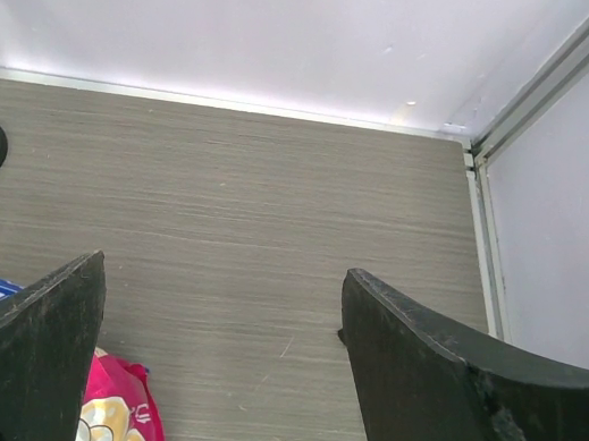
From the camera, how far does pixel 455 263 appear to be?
2.107 feet

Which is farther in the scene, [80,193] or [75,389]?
[80,193]

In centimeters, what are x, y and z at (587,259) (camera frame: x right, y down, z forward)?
(30.3, 4.0, 55.8)

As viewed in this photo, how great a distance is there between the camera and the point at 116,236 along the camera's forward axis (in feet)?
1.826

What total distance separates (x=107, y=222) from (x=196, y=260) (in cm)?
11.7

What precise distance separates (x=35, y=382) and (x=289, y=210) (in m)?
0.526

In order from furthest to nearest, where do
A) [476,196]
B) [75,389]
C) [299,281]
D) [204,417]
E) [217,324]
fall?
[476,196] → [299,281] → [217,324] → [204,417] → [75,389]

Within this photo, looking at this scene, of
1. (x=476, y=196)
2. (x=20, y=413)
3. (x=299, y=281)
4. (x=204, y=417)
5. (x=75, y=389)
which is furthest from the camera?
(x=476, y=196)

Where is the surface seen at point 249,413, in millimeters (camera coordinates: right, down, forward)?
(-48, 200, 506)

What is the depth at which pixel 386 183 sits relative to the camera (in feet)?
2.212

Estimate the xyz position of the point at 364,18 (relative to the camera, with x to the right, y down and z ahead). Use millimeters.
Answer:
(78, -231, 574)

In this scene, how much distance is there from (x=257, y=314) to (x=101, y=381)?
0.311m

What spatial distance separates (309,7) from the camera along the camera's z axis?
558mm

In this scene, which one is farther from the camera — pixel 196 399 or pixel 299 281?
pixel 299 281

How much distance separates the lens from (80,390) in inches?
4.91

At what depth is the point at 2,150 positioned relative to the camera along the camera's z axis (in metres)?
0.560

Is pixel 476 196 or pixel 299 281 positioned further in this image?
pixel 476 196

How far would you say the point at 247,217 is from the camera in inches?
23.88

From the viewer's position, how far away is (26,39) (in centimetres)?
59.4

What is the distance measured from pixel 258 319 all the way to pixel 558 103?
44.3cm

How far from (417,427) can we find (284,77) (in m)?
0.602

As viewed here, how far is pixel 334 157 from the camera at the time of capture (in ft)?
2.215

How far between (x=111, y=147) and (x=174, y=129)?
86 mm
